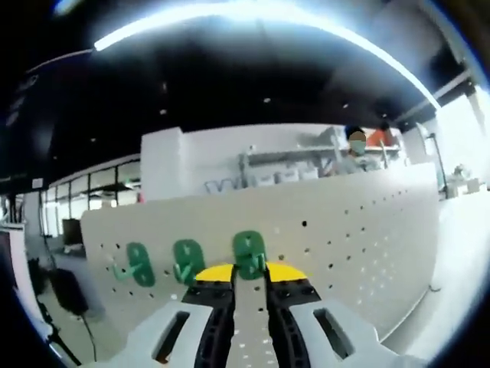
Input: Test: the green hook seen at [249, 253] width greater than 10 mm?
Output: yes
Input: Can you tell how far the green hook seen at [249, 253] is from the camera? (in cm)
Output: about 12.9 cm
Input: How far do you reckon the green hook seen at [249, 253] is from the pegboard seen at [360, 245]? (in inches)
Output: about 5.0 in
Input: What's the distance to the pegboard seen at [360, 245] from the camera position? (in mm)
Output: about 143 mm
